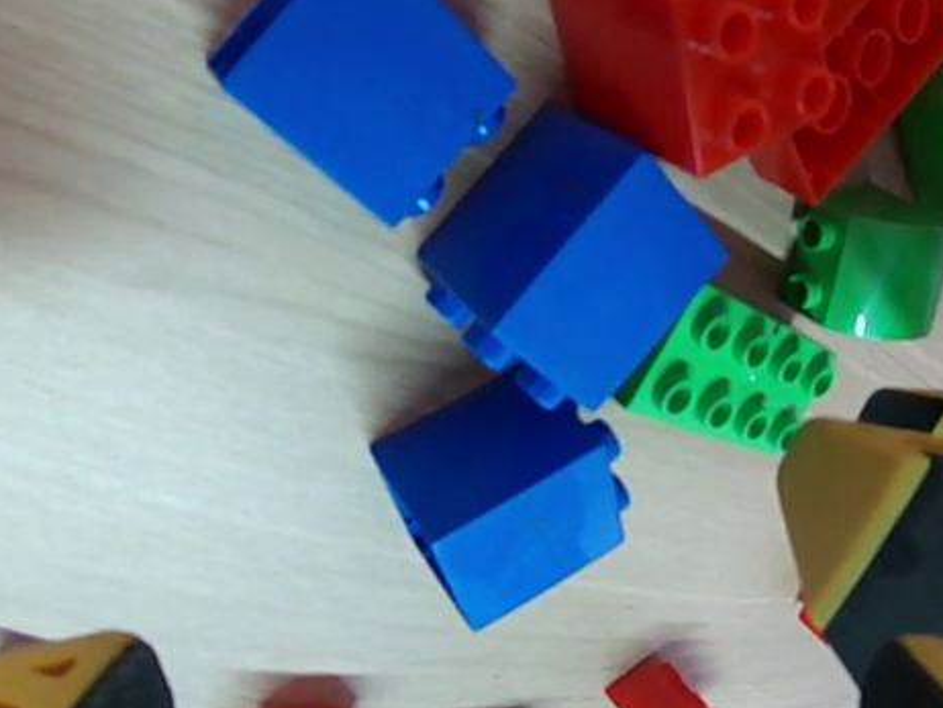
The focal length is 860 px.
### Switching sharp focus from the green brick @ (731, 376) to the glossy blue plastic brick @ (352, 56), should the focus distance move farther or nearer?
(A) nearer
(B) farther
(A) nearer

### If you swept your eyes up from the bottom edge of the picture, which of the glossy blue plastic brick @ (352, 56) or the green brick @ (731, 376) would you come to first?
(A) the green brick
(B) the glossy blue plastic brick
(A) the green brick

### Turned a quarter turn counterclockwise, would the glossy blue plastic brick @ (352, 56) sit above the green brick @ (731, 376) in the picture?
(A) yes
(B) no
(B) no

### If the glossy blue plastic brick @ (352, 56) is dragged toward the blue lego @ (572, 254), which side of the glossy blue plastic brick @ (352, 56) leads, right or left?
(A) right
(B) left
(A) right

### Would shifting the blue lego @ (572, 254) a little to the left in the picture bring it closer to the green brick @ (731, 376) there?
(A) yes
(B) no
(B) no

